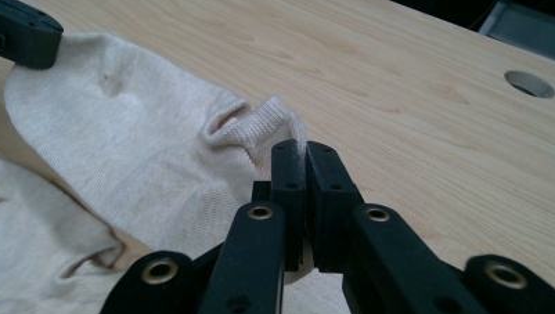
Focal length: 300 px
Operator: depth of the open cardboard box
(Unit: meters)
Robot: no open cardboard box in this image
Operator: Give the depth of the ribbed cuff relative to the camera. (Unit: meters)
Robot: 0.105
